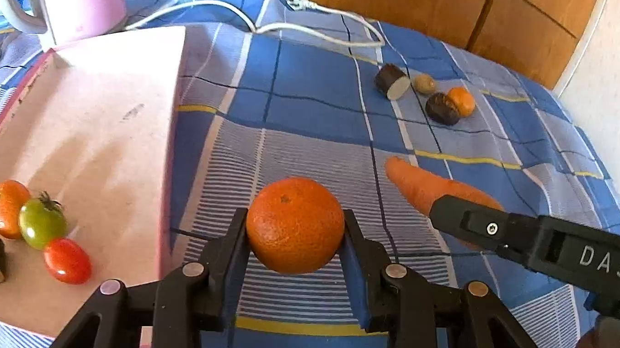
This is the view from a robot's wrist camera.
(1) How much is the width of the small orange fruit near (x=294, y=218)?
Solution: 3.6 cm
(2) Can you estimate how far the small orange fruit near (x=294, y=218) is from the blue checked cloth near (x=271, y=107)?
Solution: 16.7 cm
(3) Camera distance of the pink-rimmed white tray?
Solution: 18.8 cm
